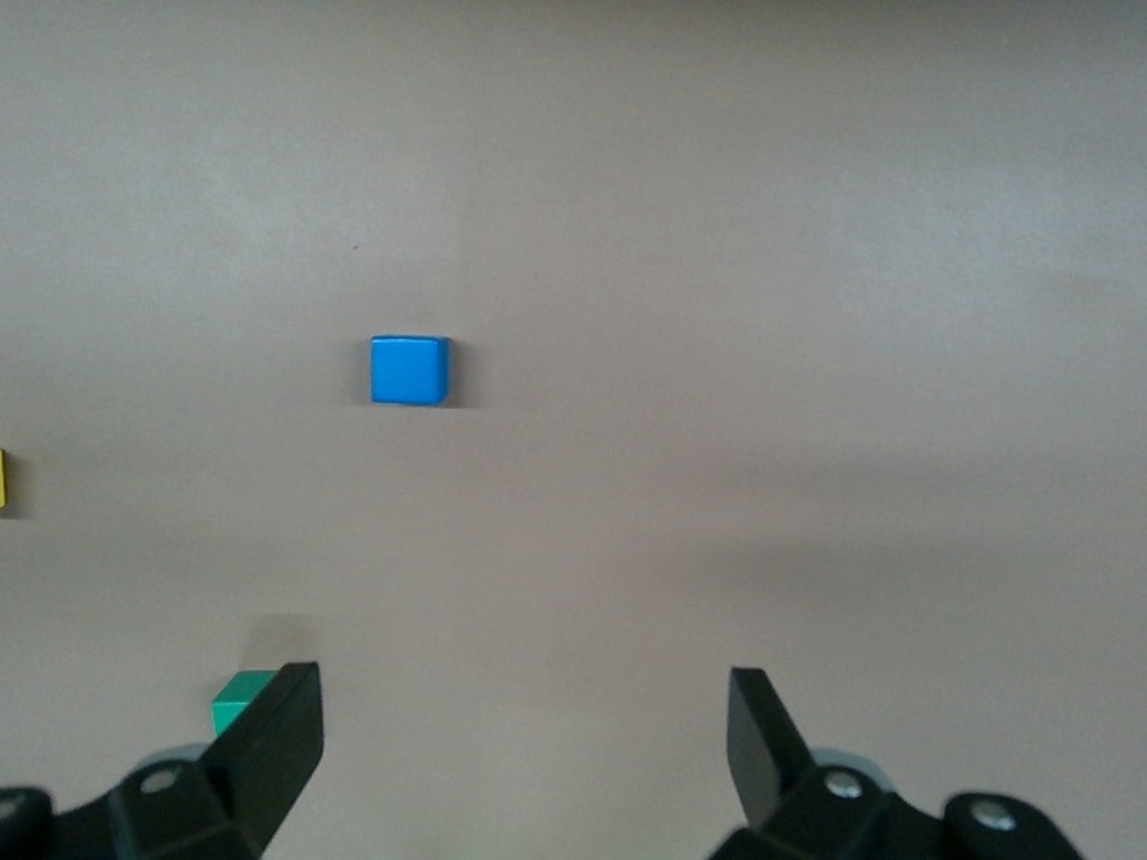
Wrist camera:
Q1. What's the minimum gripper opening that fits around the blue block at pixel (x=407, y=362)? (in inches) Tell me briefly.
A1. The width across the blue block at pixel (x=407, y=362) works out to 2.2 inches.

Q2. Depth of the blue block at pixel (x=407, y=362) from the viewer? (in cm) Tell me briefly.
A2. Measured from the camera, the blue block at pixel (x=407, y=362) is 51.4 centimetres away.

